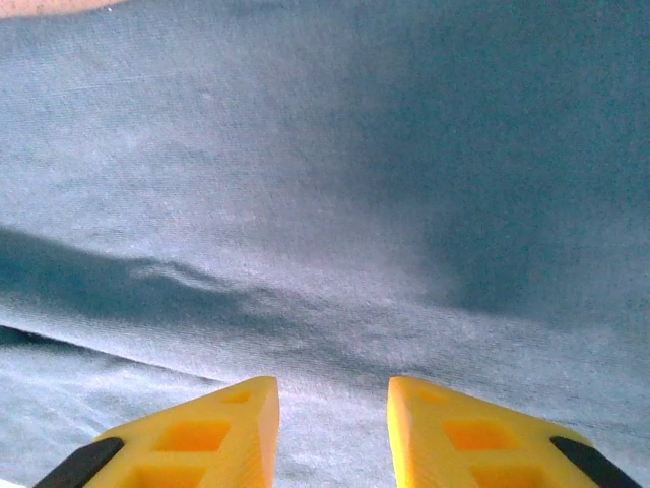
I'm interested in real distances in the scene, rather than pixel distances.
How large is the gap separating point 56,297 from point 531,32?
0.575 feet

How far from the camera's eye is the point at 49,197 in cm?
13.6

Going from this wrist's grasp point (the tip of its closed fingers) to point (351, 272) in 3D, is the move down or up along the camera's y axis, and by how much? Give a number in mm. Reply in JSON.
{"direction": "up", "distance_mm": 28}

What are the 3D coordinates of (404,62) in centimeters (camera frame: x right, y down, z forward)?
(1.8, -4.2, 8.9)

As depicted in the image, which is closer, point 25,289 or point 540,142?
point 540,142

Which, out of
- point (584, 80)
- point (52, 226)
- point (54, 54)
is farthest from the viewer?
point (52, 226)

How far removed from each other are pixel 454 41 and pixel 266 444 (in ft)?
0.303

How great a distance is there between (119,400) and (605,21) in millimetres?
202

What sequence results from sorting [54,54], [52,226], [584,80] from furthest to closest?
[52,226]
[54,54]
[584,80]

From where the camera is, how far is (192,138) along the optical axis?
112mm

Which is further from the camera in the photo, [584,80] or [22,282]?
[22,282]

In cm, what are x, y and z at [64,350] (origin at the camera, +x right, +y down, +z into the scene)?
(-11.0, 4.3, 16.6)

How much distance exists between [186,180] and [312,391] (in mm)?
81

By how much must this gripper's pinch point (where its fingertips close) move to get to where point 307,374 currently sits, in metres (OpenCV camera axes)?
(-0.008, 0.008, 0.041)

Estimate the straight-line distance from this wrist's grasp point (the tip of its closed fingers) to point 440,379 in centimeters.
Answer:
4.3

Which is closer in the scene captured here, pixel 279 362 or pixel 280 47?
pixel 280 47

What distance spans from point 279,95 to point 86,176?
73mm

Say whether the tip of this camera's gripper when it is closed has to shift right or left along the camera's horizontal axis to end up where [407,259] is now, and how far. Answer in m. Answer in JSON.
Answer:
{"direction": "right", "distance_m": 0.021}

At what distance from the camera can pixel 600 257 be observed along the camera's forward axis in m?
0.094

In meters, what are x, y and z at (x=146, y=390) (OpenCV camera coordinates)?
(-0.073, 0.058, 0.160)

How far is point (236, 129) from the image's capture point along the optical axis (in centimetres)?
10.7

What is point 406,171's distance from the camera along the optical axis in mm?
98

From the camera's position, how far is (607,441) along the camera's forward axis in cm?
11.2

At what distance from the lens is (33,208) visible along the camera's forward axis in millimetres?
140

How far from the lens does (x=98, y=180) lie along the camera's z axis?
0.127m

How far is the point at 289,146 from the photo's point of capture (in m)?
0.105

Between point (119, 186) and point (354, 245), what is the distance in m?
0.077
